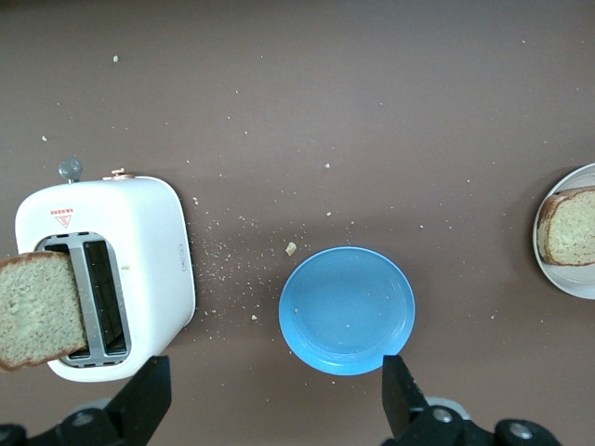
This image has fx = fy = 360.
<question>Not the length, the width: how wide is the blue plate?</question>
<answer>19.8 cm.</answer>
<question>Depth of the bread slice at pixel (42, 330) from the viewer?</question>
<answer>34.6 cm.</answer>
